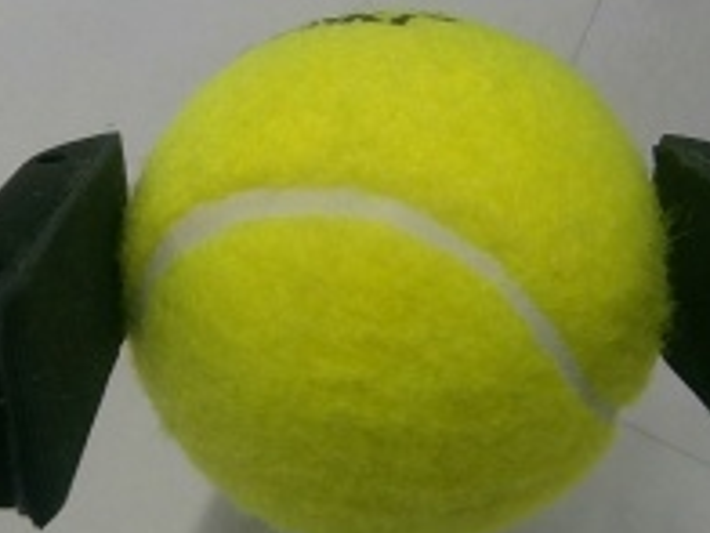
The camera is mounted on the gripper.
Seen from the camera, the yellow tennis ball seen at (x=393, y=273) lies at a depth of 63 millimetres.
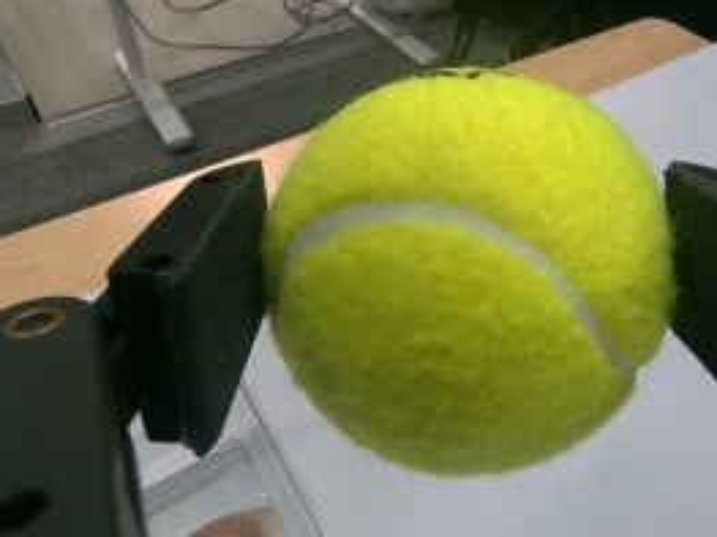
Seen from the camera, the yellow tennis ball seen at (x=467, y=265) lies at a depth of 64 millimetres.
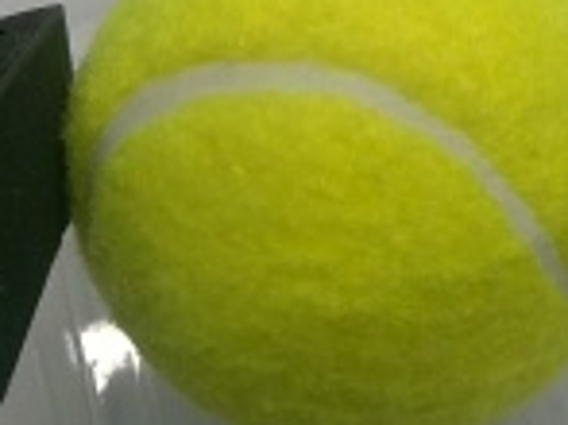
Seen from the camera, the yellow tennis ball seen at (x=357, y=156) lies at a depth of 65 millimetres.
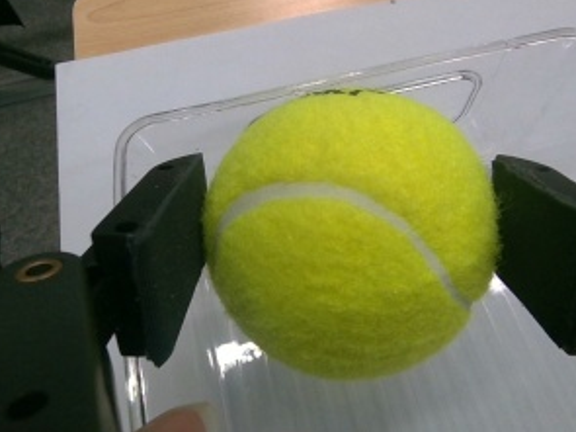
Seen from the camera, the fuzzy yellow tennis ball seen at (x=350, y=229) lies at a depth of 65 millimetres.
